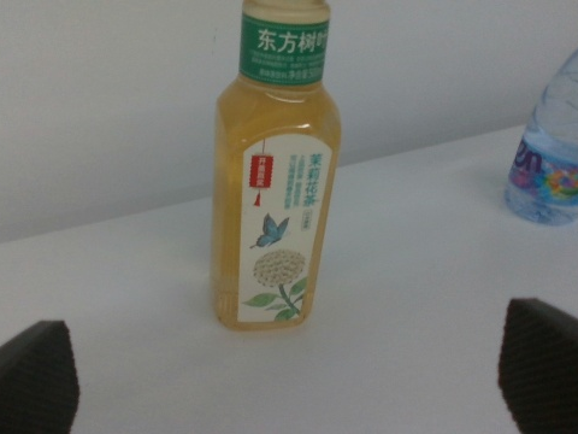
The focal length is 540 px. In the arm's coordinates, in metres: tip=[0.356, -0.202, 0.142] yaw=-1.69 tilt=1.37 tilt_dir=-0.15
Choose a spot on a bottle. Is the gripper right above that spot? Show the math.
Bottle: pixel (574, 122)
Spot straight below the gripper: below the image
Gap right in the image ≈ 0.245 m
Gap up in the image ≈ 0.300 m
Image right, in the arm's axes = (cos(yaw), sin(yaw)) = (cos(-1.69), sin(-1.69)) = (-0.119, -0.993)
Image up, in the arm's axes = (-sin(yaw), cos(yaw)) = (0.993, -0.119)
Move = gap right × image right + gap up × image up = 0.245 × (-0.119, -0.993) + 0.300 × (0.993, -0.119) = (0.269, -0.279) m
Goal = tip + move = (0.356, -0.202) + (0.269, -0.279) = (0.625, -0.481) m
Length of the move = √(0.269² + (-0.279)²) = 0.388 m
Lined up (within 0.02 m)? 0.388 ≥ 0.02, so no
